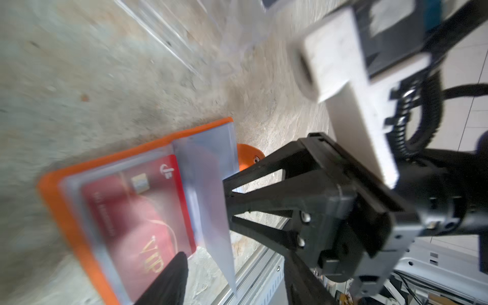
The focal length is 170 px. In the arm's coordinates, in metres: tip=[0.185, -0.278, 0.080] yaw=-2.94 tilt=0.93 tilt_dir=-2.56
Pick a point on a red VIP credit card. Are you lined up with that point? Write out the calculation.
Red VIP credit card: at (140, 211)
Where the gripper would land if lowered straight down: (165, 221)
Gap right in the picture ~ -0.018 m
Gap up in the picture ~ 0.014 m
Picture right, in the arm's axes = (cos(yaw), sin(yaw)) = (cos(-2.94), sin(-2.94)) = (-0.980, -0.200)
Picture up, in the arm's axes = (-sin(yaw), cos(yaw)) = (0.200, -0.980)
Move = gap right * picture right + gap up * picture up = -0.018 * (-0.980, -0.200) + 0.014 * (0.200, -0.980) = (0.020, -0.010) m
Goal = tip + move = (0.185, -0.278) + (0.020, -0.010) = (0.205, -0.288) m
Distance to move = sqrt(0.020**2 + (-0.010)**2) = 0.022 m
Lined up (within 0.02 m)? 0.022 >= 0.02, so no
